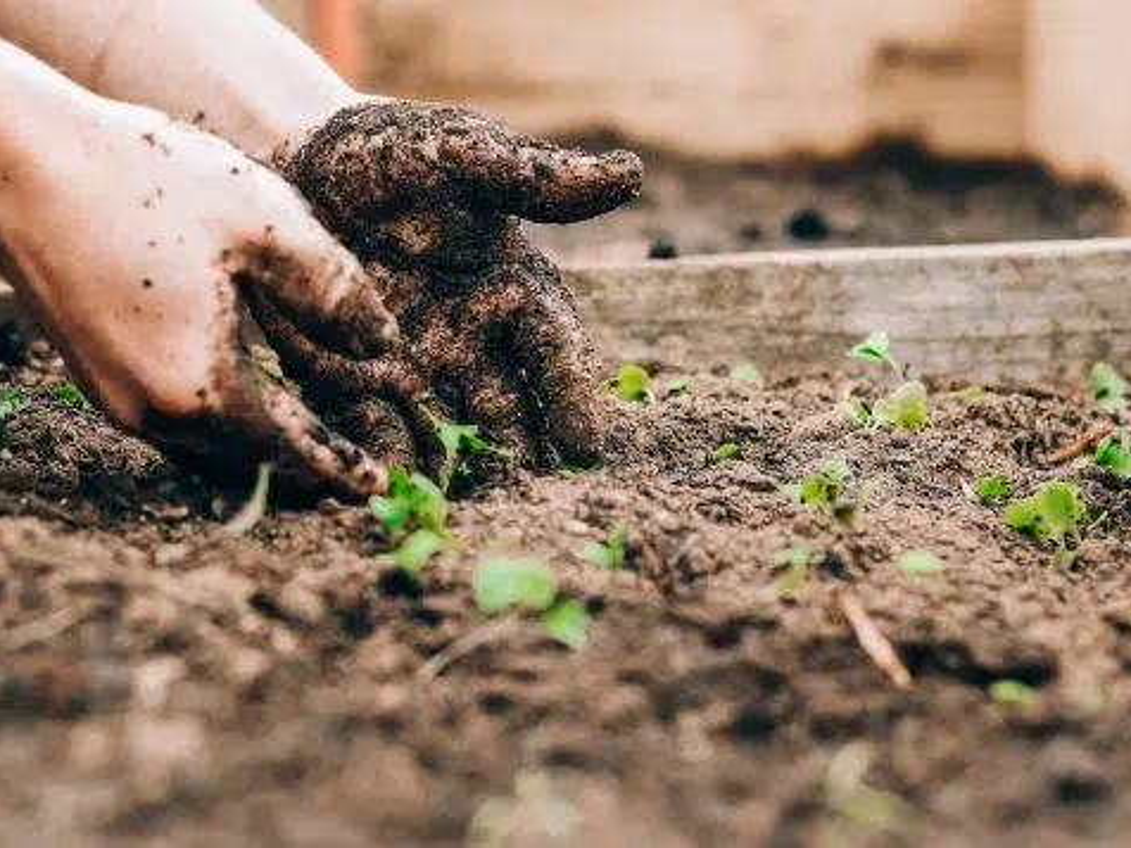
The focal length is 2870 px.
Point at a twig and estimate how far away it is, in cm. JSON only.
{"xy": [466, 647], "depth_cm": 93.1}
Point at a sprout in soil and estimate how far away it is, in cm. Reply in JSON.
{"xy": [531, 597], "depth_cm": 93.4}
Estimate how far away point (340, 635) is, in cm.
94.5
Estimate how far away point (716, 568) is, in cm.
101.8
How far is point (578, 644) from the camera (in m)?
0.931
